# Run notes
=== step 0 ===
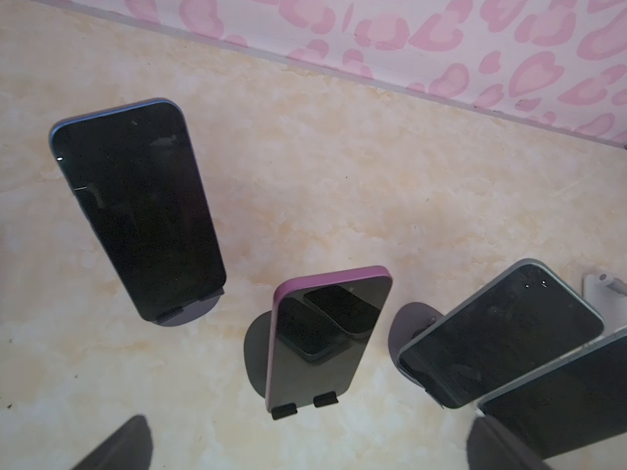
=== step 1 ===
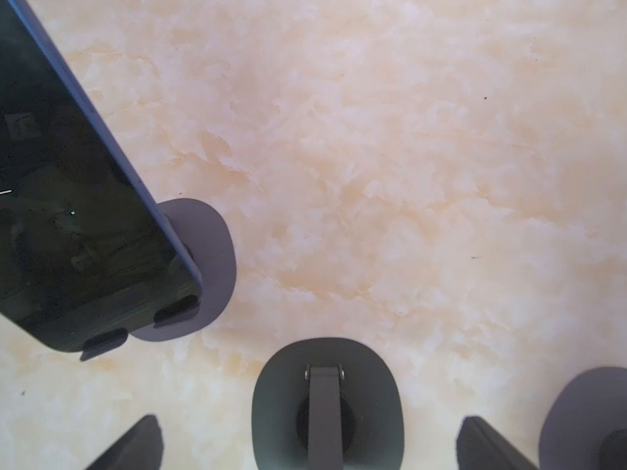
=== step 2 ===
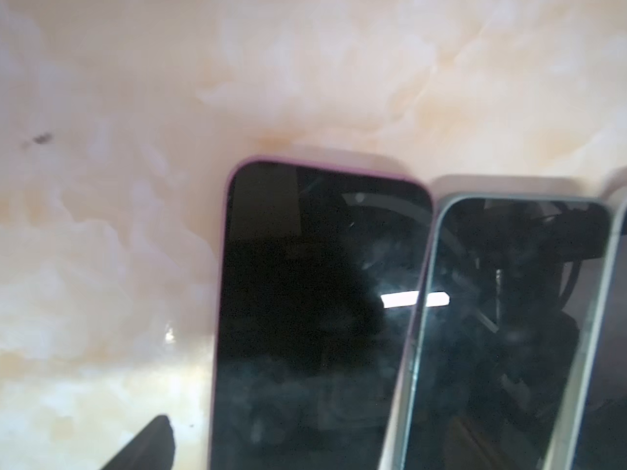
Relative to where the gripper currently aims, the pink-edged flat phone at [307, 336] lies 0.001 m right and 0.008 m up.
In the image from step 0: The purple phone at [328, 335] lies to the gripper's right.
